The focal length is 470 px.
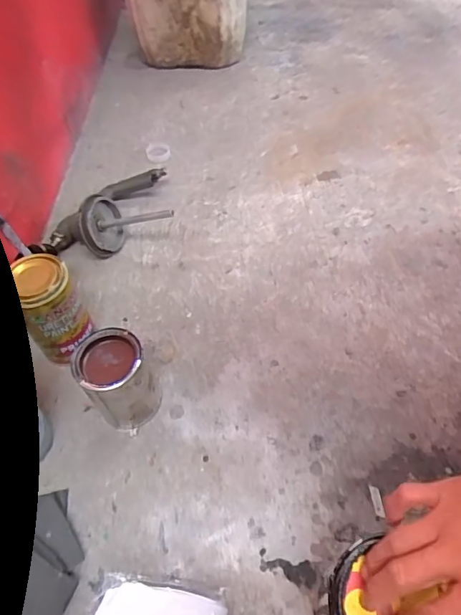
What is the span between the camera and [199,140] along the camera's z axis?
2.699 ft

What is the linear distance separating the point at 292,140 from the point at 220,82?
9.30 inches

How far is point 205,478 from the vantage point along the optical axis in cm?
50.8

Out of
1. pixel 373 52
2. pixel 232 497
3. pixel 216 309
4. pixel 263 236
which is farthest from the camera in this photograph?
pixel 373 52

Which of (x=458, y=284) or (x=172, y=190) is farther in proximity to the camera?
(x=172, y=190)

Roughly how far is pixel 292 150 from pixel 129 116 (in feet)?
1.045

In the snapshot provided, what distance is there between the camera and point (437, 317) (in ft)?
2.026

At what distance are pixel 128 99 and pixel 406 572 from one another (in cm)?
88.8

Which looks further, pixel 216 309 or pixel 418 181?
pixel 418 181

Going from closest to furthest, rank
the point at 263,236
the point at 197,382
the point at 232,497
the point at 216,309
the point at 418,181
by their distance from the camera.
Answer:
the point at 232,497
the point at 197,382
the point at 216,309
the point at 263,236
the point at 418,181

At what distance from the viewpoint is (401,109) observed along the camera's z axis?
0.879 metres

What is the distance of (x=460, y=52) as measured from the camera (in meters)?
1.010

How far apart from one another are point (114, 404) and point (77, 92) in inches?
23.87

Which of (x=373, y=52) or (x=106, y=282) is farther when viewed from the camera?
(x=373, y=52)

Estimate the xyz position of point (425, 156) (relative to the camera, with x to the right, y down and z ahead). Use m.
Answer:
(0.334, -0.258, 0.809)

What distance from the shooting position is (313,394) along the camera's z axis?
555 millimetres

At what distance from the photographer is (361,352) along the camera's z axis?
0.588 metres

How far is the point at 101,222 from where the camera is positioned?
66.2 cm

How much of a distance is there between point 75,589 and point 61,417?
182mm

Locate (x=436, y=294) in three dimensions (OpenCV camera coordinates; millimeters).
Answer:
(279, -17, 639)

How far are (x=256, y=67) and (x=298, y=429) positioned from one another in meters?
0.765

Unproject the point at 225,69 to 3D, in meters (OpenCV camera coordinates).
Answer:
(-0.009, -0.483, 0.957)

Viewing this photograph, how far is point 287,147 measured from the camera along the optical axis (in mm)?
821
